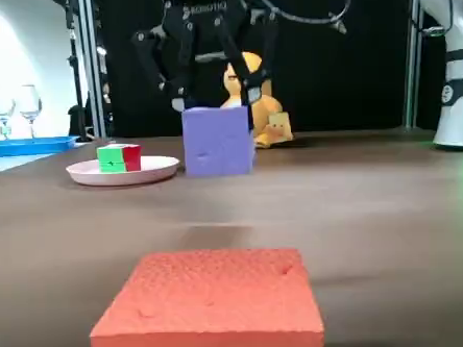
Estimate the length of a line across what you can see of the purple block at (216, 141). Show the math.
Real size ≈ 11.2 cm
Endpoints: (184, 141), (253, 141)
Size in the image = 253 − 184 = 69 px
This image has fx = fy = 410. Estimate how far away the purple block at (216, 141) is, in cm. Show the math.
Depth = focal length × real size / size in the image = 410 × 11.2 / 69 = 66.6 cm
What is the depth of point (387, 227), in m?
0.378
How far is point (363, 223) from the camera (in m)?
0.395
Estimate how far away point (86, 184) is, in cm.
62.8
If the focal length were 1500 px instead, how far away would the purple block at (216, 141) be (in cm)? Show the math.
Depth = focal length × real size / size in the image = 1500 × 11.2 / 69 = 243.5 cm
